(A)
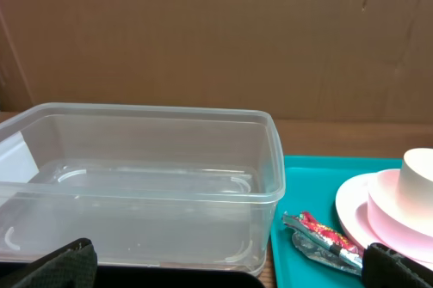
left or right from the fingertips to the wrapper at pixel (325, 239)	Right.
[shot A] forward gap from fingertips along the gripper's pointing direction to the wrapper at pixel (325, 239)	14 cm.
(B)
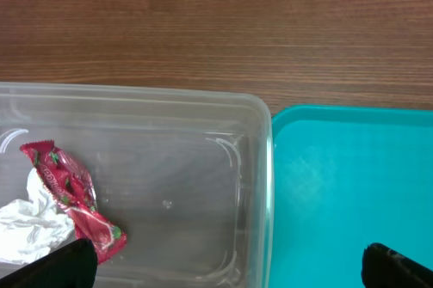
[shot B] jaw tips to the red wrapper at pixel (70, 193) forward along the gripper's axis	15 cm.
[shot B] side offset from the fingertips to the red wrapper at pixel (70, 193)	Left: 15 cm.
